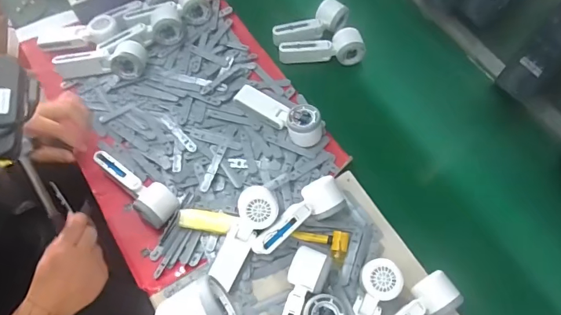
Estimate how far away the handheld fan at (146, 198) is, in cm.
69.9
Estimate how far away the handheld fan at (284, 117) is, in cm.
75.3
